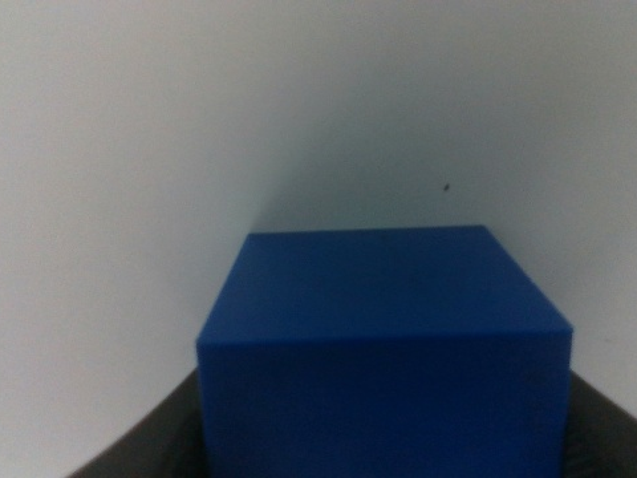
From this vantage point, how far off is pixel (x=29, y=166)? 12.3 centimeters
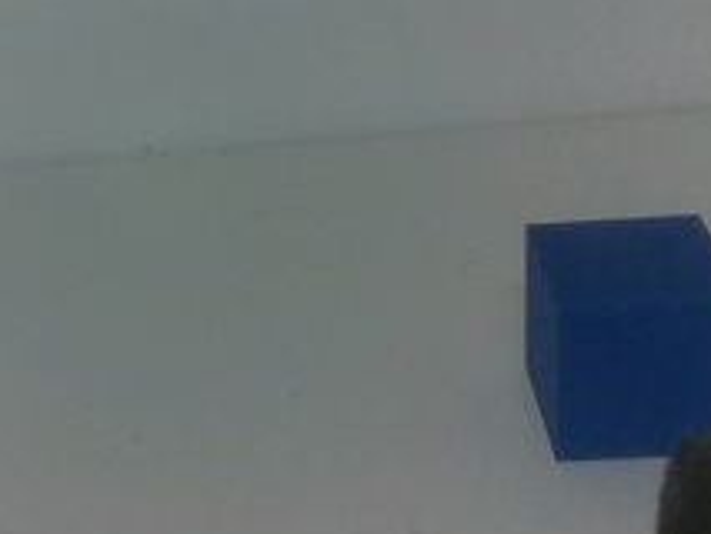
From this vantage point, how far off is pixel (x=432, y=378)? 47.9 centimeters
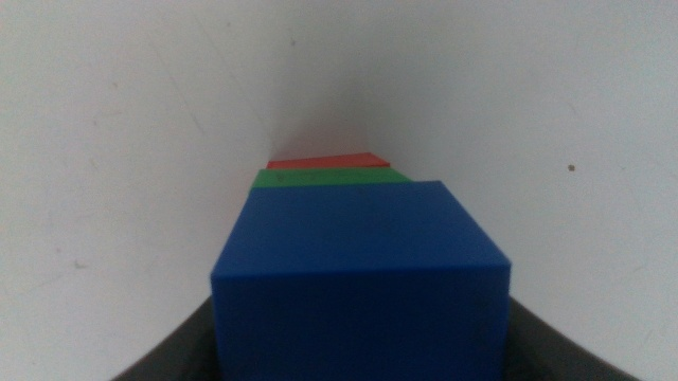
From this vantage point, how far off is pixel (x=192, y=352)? 8.4 centimeters
